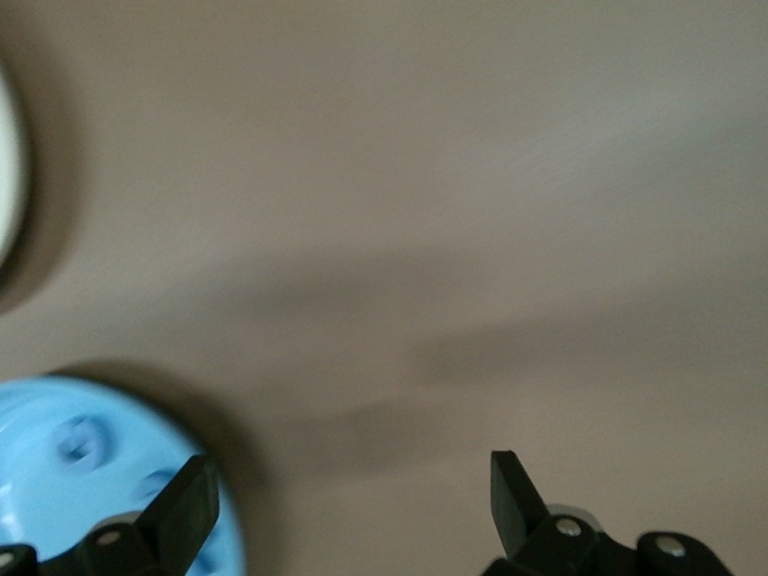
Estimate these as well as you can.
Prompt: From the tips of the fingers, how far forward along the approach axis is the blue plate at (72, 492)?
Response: Close to 4.0 in.

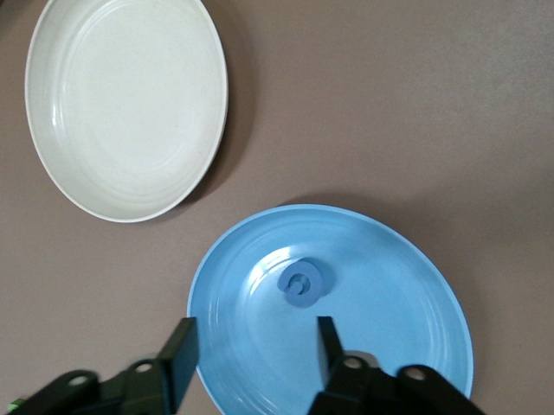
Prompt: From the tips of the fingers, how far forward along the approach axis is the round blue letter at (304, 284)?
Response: Close to 3.3 in.

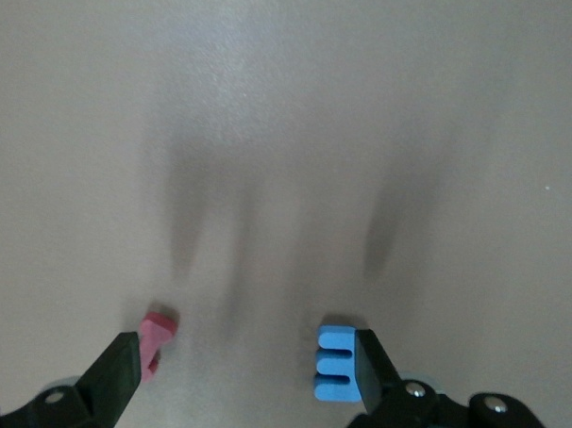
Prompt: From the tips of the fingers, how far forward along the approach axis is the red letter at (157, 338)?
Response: Close to 0.5 in.

